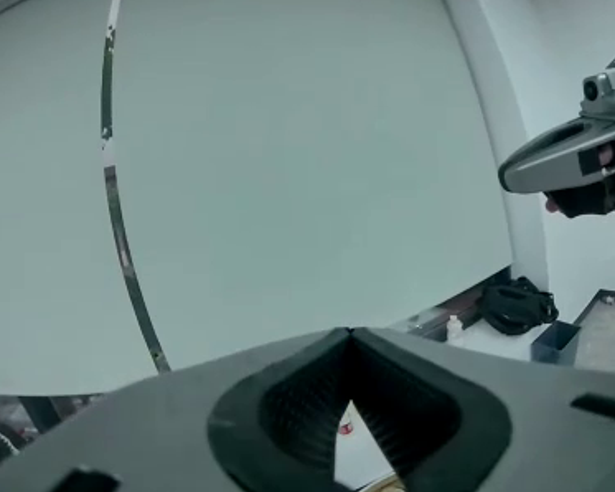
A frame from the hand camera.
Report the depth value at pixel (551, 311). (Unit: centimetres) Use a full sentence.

The camera is separated from pixel (551, 311) by 87.0 centimetres.

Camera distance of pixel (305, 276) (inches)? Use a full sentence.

The range from the camera to pixel (305, 276) is 37.3 inches.

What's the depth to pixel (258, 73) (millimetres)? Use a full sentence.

Pixel (258, 73) sits 829 millimetres from the camera.

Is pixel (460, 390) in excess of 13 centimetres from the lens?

no

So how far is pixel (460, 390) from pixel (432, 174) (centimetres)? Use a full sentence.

The direct distance between pixel (460, 390) and pixel (432, 174) works out to 116.5 centimetres.

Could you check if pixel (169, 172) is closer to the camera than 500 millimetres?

no

